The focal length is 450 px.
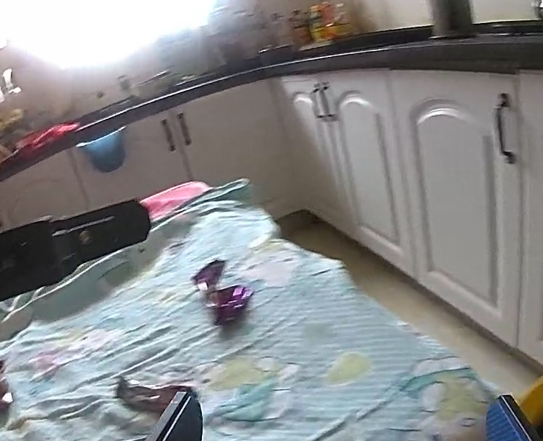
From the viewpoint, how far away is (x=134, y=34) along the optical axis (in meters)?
2.027

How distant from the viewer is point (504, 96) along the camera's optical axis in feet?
2.181

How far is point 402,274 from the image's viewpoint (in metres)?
1.400

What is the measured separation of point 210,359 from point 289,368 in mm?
73

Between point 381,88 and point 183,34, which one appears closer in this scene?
point 381,88

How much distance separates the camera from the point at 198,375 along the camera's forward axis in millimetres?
338

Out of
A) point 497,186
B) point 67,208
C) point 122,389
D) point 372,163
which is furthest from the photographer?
point 67,208

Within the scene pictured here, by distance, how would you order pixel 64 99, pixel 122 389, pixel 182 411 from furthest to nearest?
pixel 64 99, pixel 122 389, pixel 182 411

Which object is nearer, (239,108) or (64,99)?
(239,108)

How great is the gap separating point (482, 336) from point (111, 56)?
6.661ft

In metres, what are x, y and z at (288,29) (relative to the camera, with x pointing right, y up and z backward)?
(0.054, 0.995, -2.149)

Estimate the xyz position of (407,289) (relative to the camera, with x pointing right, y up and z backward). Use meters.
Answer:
(0.418, -0.210, -1.314)

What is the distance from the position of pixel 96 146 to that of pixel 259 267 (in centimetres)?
126.8

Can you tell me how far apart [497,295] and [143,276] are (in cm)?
73.2

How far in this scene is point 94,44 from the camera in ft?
6.501

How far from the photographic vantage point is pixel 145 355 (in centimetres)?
38.0

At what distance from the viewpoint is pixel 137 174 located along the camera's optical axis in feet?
5.470

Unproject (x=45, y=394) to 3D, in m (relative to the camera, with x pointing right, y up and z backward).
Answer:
(-0.223, -0.153, -0.360)

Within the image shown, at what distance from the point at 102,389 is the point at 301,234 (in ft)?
5.089

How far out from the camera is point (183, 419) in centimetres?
10.2

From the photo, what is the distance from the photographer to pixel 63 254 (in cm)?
14.2

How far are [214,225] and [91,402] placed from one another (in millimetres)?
322

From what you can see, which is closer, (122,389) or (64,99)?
(122,389)
